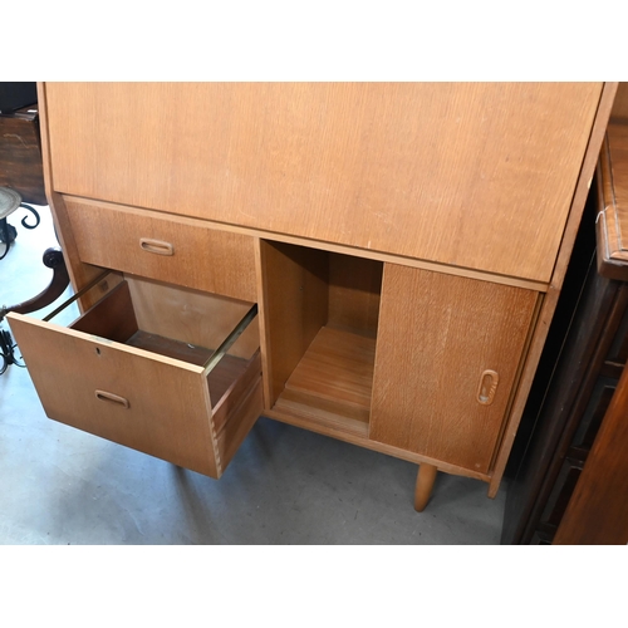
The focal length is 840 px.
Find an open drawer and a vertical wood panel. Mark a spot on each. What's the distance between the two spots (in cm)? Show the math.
Open drawer: pixel (151, 372), depth ≈ 136.9 cm
Vertical wood panel: pixel (445, 362), depth ≈ 139.8 cm
Difference in the image plane ≈ 48.2 cm
Depth difference = 139.8 - 136.9 = 2.9 cm
Straight-line distance = √(difference in the image plane² + depth difference²) = √(48.2² + 2.9²) = 48.3 cm
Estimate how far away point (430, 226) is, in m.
1.28
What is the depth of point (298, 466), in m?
1.77
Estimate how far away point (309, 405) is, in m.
1.66
